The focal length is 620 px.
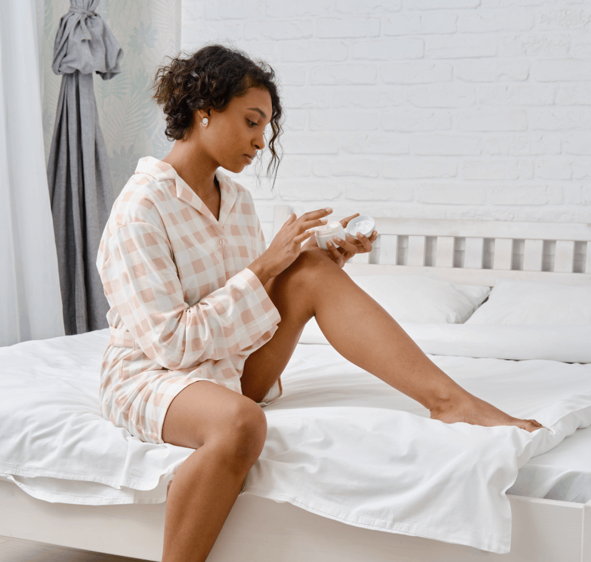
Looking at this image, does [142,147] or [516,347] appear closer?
[516,347]

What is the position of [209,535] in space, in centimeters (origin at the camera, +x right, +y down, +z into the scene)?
(-12, 35, 84)

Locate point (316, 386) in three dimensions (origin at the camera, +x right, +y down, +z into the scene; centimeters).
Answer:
(5, 23, 132)

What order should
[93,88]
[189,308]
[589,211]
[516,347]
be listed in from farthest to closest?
[93,88], [589,211], [516,347], [189,308]

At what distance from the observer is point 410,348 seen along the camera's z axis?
1.04 metres

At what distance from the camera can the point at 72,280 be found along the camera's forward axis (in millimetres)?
2561

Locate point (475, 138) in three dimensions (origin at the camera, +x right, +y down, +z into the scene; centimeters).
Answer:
(65, -52, 225)

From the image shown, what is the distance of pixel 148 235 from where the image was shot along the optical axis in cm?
100

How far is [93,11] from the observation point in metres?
2.45

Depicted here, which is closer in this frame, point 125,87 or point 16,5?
point 16,5

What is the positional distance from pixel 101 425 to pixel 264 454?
0.91 feet

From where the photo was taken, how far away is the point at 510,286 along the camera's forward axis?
6.53 ft

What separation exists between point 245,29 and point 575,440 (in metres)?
2.07

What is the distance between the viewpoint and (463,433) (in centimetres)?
87

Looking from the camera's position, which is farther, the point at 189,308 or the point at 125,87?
the point at 125,87

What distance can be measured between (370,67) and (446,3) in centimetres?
35

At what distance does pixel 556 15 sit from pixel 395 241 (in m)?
0.96

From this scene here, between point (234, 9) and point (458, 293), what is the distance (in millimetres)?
1454

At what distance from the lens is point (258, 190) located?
2.50 meters

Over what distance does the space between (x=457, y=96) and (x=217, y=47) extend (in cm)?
133

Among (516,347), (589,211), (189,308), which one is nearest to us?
(189,308)

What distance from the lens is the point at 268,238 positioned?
251 centimetres

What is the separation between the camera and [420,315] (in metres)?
1.86
